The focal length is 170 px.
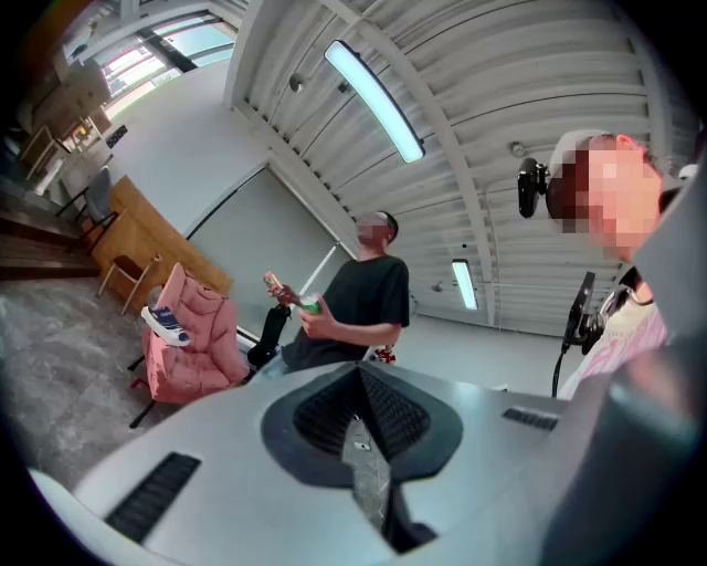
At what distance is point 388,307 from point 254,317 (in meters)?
2.126

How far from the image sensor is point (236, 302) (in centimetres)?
194.1

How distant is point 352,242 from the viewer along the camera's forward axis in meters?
2.832

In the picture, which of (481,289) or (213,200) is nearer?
(213,200)

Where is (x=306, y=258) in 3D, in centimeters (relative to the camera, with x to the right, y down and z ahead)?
(-76.0, -36.0, 256.0)

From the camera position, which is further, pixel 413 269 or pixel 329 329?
pixel 413 269

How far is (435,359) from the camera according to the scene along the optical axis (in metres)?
2.956

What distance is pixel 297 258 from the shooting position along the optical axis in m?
2.465

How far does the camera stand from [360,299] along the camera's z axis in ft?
2.253

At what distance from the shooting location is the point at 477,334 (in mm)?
2778

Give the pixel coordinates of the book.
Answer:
(168, 322)

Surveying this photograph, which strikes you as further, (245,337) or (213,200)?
(245,337)

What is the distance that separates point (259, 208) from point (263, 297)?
1269 millimetres

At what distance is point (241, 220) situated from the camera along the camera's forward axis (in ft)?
6.345

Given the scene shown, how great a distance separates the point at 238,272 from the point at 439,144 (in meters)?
2.701

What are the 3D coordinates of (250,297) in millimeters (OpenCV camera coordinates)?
(-1418, 230, 2050)

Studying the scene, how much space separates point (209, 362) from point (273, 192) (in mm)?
2292

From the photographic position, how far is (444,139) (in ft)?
3.362
